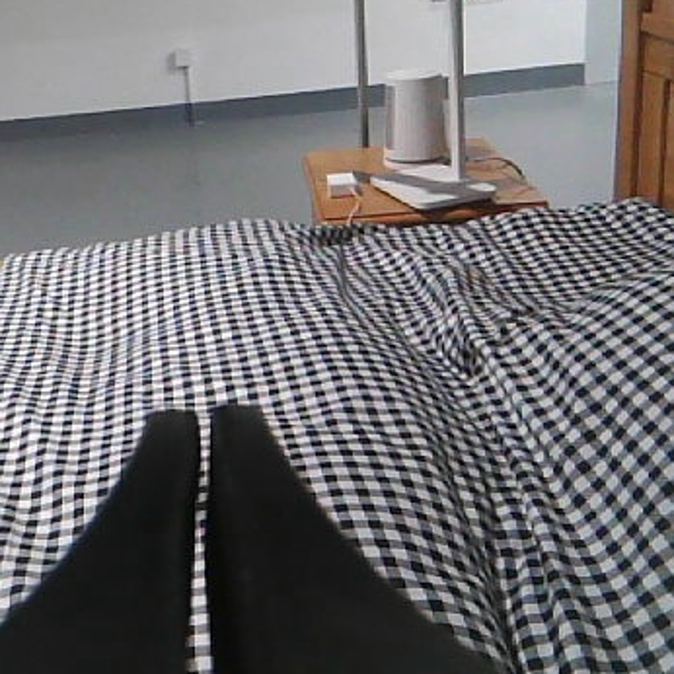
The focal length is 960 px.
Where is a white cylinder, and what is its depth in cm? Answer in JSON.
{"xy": [415, 92], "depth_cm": 190.1}
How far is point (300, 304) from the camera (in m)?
1.14
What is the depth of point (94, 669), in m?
0.07
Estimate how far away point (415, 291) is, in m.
1.26
